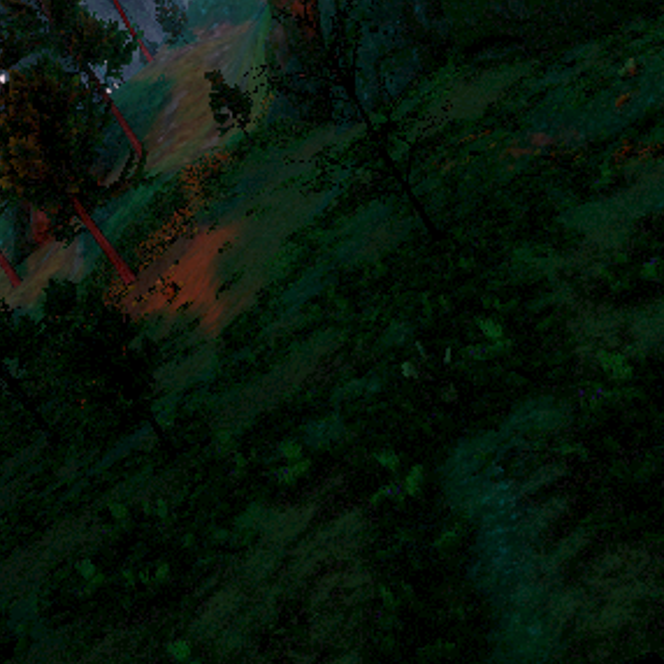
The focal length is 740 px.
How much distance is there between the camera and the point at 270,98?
3626 centimetres

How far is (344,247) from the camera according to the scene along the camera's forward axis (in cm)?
1780

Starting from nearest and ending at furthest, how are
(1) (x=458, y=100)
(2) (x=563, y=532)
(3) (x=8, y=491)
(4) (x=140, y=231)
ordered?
1. (2) (x=563, y=532)
2. (3) (x=8, y=491)
3. (1) (x=458, y=100)
4. (4) (x=140, y=231)

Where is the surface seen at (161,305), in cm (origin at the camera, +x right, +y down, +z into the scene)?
(-594, -96, 2498)

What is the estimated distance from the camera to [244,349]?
16325 mm

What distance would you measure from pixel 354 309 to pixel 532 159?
477 cm

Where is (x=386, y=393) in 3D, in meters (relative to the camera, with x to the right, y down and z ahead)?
(0.66, 0.77, 10.20)

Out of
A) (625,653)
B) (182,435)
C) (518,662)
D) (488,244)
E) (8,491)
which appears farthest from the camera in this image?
(8,491)

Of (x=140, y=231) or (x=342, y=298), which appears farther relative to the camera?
(x=140, y=231)

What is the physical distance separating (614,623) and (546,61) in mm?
16201

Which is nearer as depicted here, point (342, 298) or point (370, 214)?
point (342, 298)

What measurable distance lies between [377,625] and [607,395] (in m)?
2.81

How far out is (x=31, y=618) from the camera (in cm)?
1019

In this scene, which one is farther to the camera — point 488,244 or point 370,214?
point 370,214

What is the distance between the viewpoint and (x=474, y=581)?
625 centimetres

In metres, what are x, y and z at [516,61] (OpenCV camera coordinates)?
(4.93, -7.43, 20.35)

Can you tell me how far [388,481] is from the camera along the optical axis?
7694 millimetres

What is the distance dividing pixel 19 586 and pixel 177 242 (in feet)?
56.6

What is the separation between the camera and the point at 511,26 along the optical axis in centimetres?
2027

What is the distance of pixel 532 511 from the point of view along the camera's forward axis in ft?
21.7

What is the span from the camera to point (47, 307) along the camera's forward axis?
11.7m

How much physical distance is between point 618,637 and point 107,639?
18.8 feet

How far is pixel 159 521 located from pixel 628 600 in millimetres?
6765
